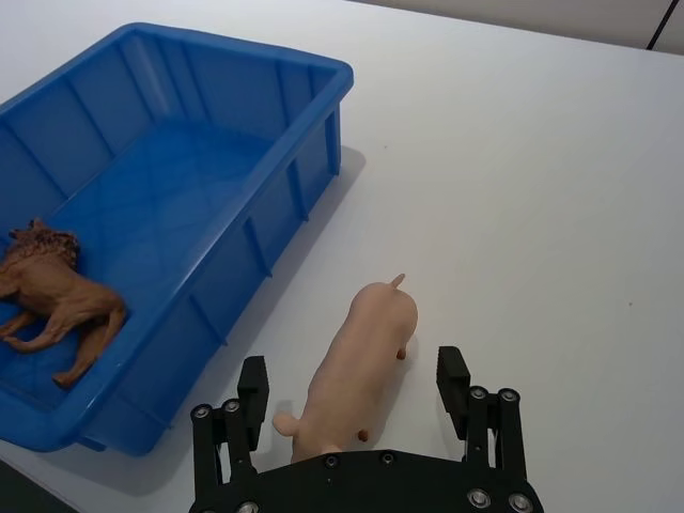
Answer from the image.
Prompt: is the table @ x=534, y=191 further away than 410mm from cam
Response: no

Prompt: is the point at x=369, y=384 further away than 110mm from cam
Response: yes

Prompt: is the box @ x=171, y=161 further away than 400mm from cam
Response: no

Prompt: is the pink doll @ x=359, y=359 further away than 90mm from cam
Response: yes

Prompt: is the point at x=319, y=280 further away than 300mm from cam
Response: no

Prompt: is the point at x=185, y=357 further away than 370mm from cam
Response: no

